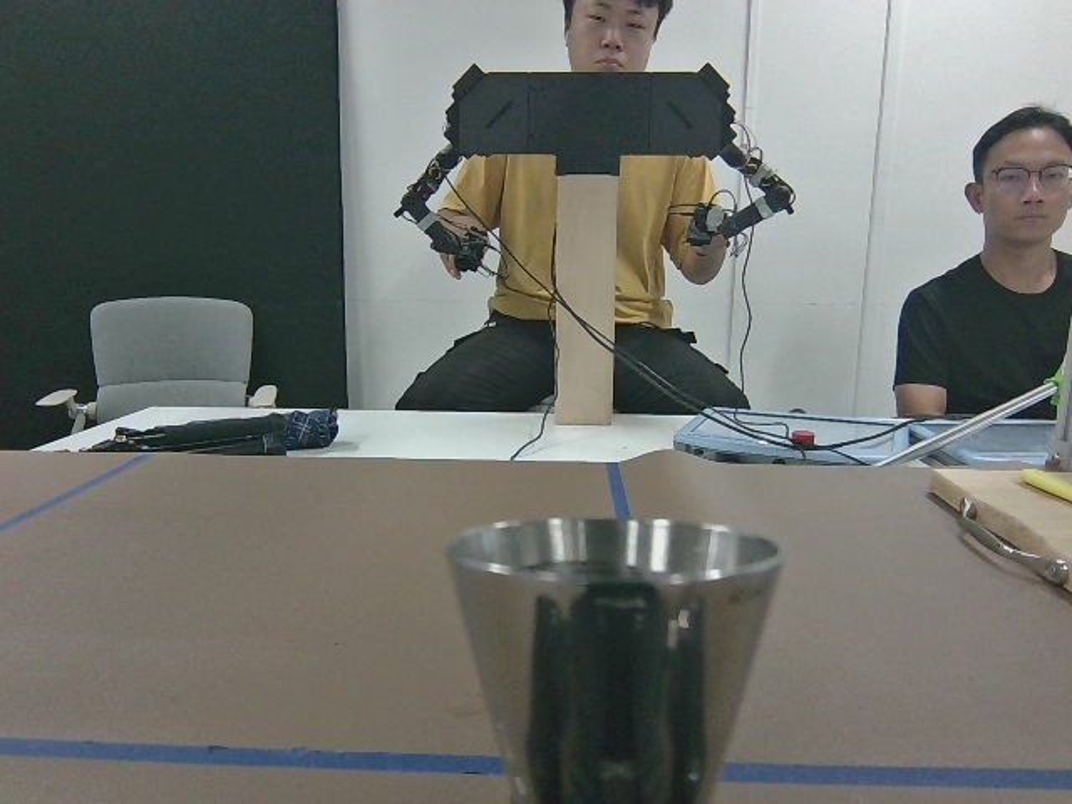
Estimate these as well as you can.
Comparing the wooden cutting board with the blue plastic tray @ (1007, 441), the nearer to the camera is the wooden cutting board.
